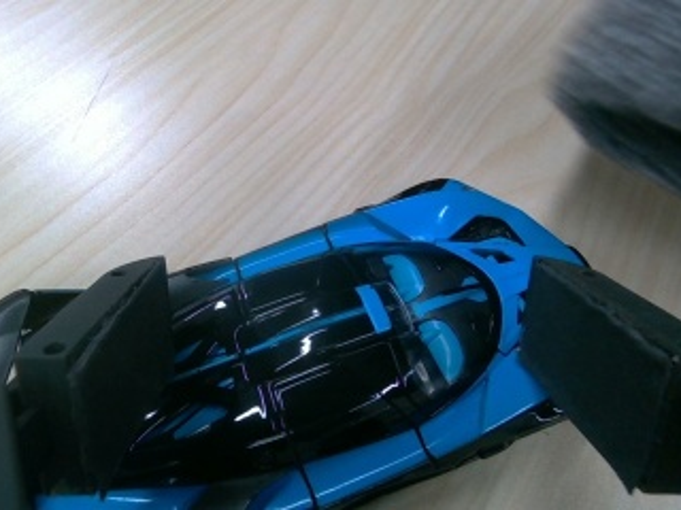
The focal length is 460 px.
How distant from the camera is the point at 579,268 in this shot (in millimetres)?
88

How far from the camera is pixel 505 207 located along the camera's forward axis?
0.380 feet

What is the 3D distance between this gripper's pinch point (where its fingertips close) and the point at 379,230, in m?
0.018

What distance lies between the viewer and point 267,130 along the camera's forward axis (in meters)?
0.177

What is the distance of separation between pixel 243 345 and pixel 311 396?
0.060 feet

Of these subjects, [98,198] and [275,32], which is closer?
[98,198]

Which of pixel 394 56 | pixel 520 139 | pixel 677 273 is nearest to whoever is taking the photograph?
pixel 677 273

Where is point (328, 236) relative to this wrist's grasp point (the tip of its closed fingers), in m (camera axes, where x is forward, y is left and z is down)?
(0.006, 0.003, -0.012)

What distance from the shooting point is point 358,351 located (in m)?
0.100

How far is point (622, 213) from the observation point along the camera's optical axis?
15.8cm

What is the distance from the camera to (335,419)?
9.5 centimetres

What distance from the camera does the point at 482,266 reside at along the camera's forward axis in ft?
0.361

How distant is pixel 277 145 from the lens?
0.173m

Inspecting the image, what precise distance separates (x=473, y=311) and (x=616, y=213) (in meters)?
0.085

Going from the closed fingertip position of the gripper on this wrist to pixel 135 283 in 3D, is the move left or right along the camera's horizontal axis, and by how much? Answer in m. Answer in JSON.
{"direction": "left", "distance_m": 0.036}

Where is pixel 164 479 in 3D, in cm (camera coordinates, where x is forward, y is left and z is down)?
(7.8, 3.1, 3.9)

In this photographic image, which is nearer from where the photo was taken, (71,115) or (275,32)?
(71,115)

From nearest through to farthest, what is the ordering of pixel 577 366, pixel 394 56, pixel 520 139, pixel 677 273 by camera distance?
pixel 577 366 < pixel 677 273 < pixel 520 139 < pixel 394 56

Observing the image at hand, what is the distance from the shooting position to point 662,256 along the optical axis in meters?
0.150

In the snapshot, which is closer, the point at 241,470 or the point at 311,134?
the point at 241,470

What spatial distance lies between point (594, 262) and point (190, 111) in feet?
0.509

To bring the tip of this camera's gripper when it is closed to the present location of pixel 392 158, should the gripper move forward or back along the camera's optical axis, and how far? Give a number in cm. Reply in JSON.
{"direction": "forward", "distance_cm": 5.6}

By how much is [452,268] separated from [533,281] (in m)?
0.025

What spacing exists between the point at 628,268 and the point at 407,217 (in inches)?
2.95

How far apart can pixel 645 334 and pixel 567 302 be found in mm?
15

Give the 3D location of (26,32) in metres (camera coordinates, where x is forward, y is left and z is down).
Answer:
(0.210, 0.152, -0.108)

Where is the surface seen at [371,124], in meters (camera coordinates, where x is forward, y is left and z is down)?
(0.179, -0.011, -0.050)
